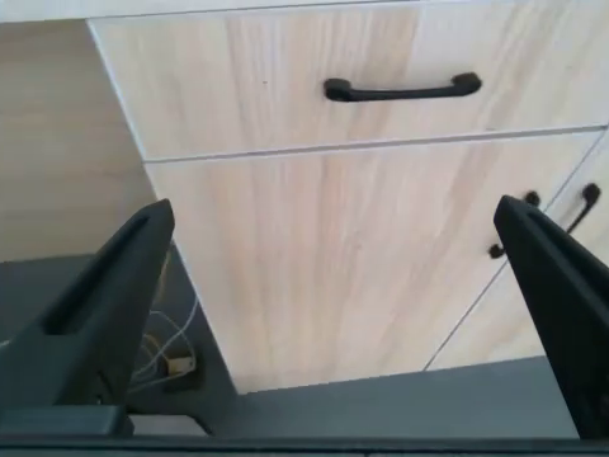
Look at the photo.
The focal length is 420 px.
Where along the depth axis is the spot at x=274, y=390, counting from the camera? Tell me briefly. 1.057 m or so.
Camera-to-spot at x=256, y=95 range? Tell me briefly. 0.340 m or so.
When you look at this picture and think about how far things are from the camera, which would you say is nearer, the spot at x=272, y=254 or the spot at x=255, y=370? Answer in a sentence. The spot at x=272, y=254 is closest.
For this image, determine the depth of the spot at x=144, y=65. Tell me briefly. Close to 0.300 m.
Depth order question: does the spot at x=372, y=268 come after the spot at x=590, y=139 going away from the camera? Yes.
Could you work out the distance between the spot at x=590, y=139 and the spot at x=255, y=370? Tell me briefly. Best guess: 0.741 m.
I'm wondering how far the spot at x=372, y=268 is from the spot at x=272, y=254. Tell me briefly. approx 0.159 m
